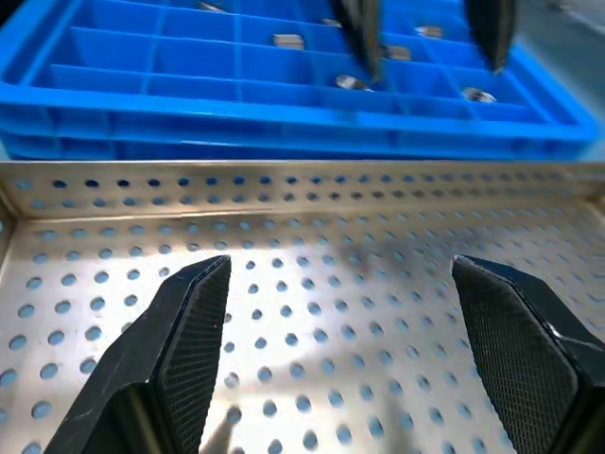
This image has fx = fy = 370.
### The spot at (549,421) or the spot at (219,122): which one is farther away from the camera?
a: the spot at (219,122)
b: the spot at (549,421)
a

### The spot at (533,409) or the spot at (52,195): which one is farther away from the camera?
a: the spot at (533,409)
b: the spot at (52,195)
b

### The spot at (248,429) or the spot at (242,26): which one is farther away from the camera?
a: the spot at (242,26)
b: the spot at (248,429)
a

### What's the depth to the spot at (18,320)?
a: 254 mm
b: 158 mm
b

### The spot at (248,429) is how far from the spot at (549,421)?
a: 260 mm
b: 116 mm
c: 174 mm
b

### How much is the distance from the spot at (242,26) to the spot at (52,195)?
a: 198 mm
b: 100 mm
a

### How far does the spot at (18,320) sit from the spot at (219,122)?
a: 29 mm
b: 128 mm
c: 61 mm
b

